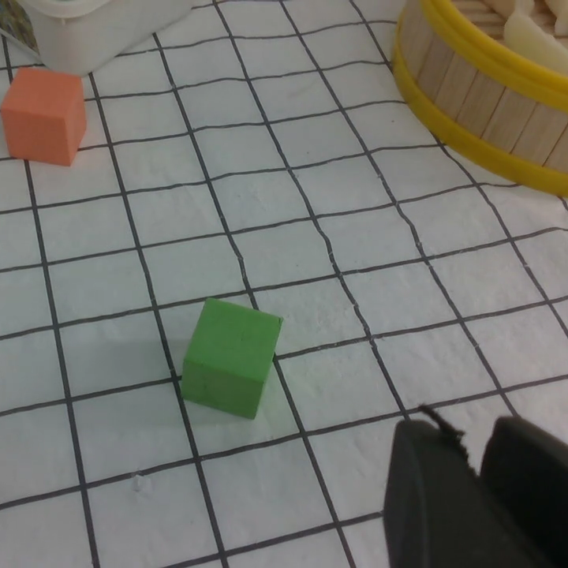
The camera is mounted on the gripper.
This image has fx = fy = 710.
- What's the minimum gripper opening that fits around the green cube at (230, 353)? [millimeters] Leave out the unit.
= 34
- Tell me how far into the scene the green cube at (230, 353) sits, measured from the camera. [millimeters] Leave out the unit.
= 289
